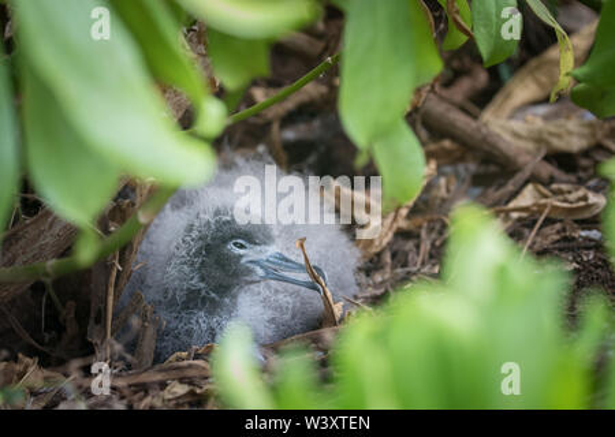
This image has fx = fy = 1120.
From where the picture was taken, the leaf stem at pixel 284,90 is about 57.5 centimetres away.
Behind the spot at pixel 387,7, at a greater camera distance, sits the spot at pixel 313,101, by 44.6 centimetres.
The estimated depth of the thin dry stick at pixel 111,302 from the camera is 62.7 centimetres.
The image puts the spot at pixel 141,114 at a depth of 42.3 centimetres.
Seen from the camera, the spot at pixel 368,89 lies at a depth of 46.9 centimetres.
